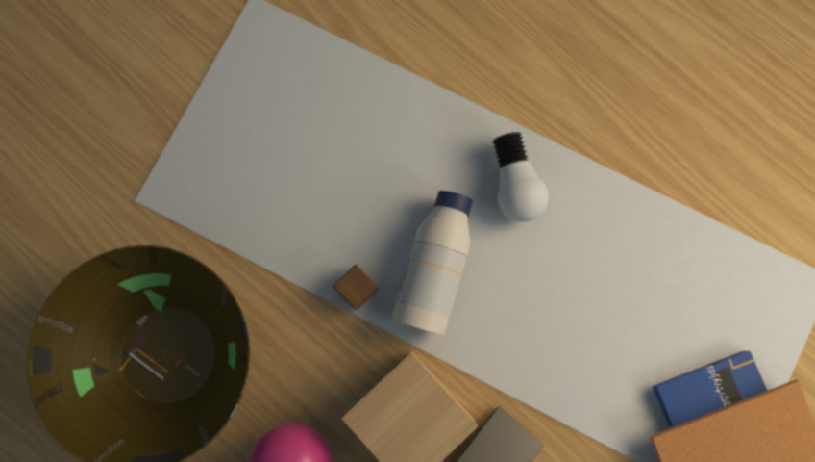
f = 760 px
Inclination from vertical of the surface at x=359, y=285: 90 deg
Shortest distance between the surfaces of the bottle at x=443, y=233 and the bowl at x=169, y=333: 4.5 inches
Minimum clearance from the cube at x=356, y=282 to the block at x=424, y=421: 2.2 inches
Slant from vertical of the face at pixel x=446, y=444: 90 deg
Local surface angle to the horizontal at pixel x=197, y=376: 0 deg
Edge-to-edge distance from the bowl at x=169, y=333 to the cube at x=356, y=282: 3.1 inches
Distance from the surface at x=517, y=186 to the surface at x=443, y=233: 2.8 inches
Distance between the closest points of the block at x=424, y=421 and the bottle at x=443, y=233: 0.8 inches
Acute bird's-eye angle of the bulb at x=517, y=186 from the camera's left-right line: 76 deg
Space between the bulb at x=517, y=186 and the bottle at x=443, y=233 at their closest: 0.8 inches
